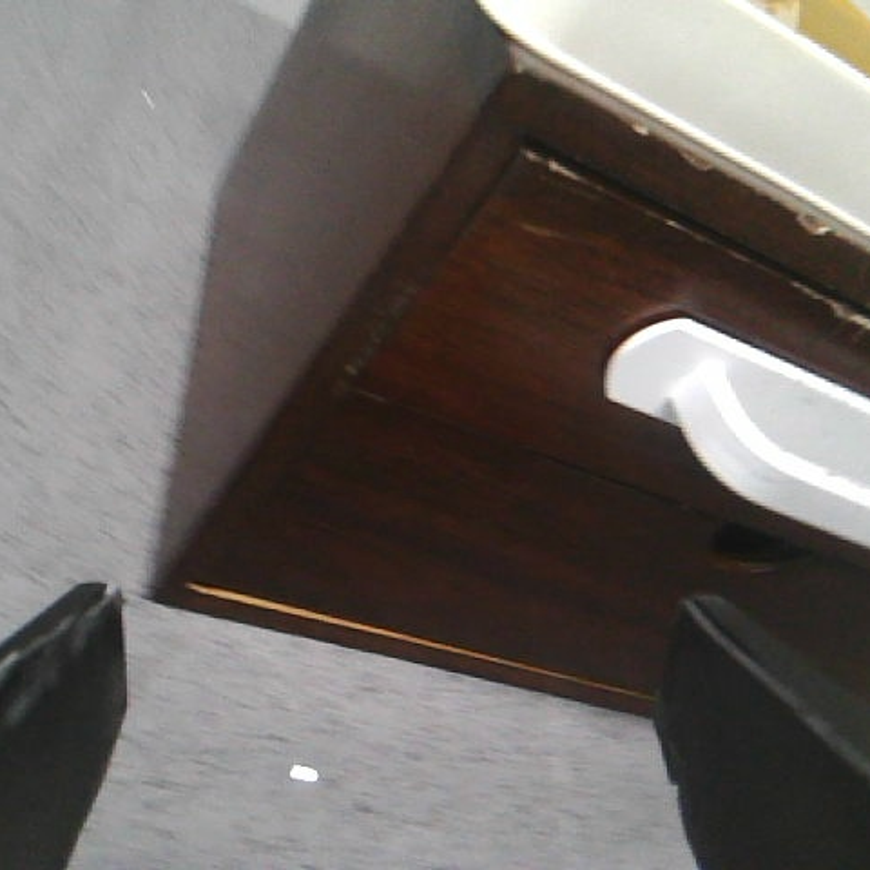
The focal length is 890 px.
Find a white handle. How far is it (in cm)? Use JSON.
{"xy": [811, 475], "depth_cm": 22.8}
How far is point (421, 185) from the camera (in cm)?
19.4
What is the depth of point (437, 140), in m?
0.194
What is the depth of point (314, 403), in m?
0.233
